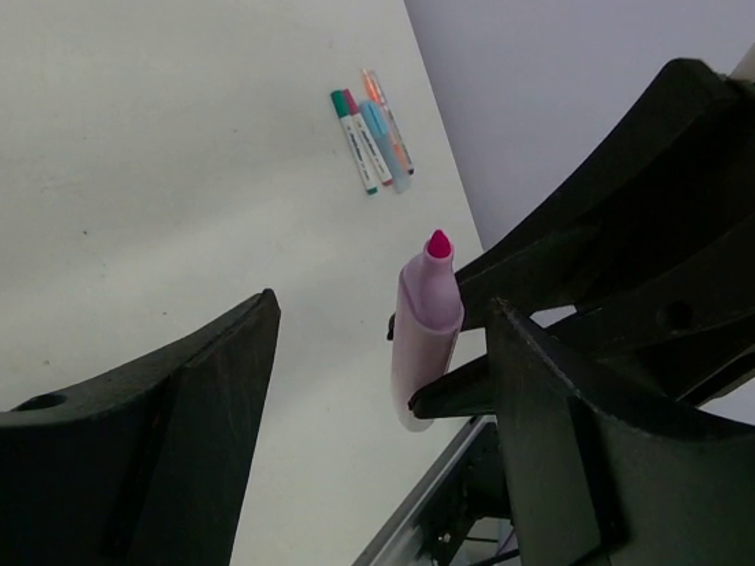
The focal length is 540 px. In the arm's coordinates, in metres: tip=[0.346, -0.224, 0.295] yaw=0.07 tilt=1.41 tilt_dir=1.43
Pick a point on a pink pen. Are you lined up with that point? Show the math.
Pink pen: pixel (429, 313)
Going straight down, the gripper lands at: (381, 308)
Offset right in the image ≈ -0.003 m
Offset up in the image ≈ -0.006 m
Image right, in the arm's axes = (cos(yaw), sin(yaw)) = (cos(0.07), sin(0.07)) = (0.998, 0.070)
Image up, in the arm's axes = (-sin(yaw), cos(yaw)) = (-0.070, 0.998)
Move = offset right × image right + offset up × image up = -0.003 × (0.998, 0.070) + (-0.006) × (-0.070, 0.998) = (-0.003, -0.006) m
Target = tip + move = (0.346, -0.224) + (-0.003, -0.006) = (0.343, -0.230) m
Length of the move = √((-0.003)² + (-0.006)²) = 0.007 m
Lined up (within 0.02 m)? 0.007 < 0.02, so yes
